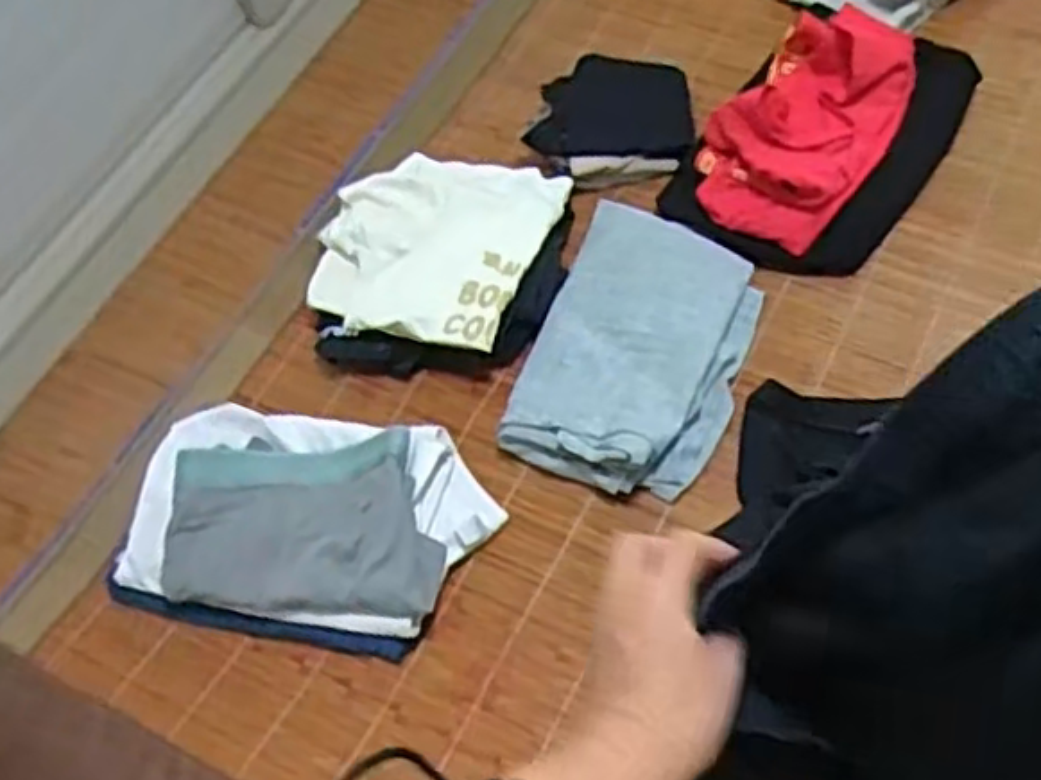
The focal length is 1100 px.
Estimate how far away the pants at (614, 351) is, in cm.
104.3
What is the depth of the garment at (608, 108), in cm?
118.6
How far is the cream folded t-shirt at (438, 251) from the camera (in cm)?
108.4
